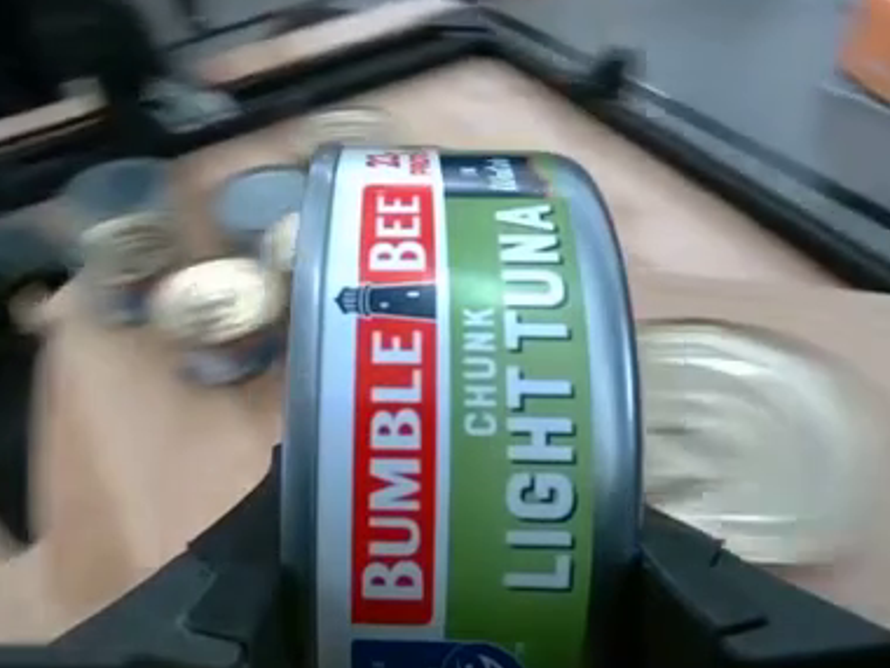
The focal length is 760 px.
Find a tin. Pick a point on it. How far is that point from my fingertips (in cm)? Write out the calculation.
Where the fingertips would meet: at (433, 483), depth: about 10.9 cm
Tin: at (469, 437), depth: about 7.5 cm
Ahead = object depth - fingertip depth = 7.5 - 10.9 = -3.4 cm
Right of the fingertips: about 0.0 cm
Down from the fingertips: about -1.0 cm
Total distance = sqrt(ahead^2 + right^2 + down^2) = sqrt((-3.4)^2 + 0.0^2 + (-1.0)^2) = 3.5 cm
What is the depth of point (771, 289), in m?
0.517
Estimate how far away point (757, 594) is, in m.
0.065
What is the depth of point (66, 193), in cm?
66.9
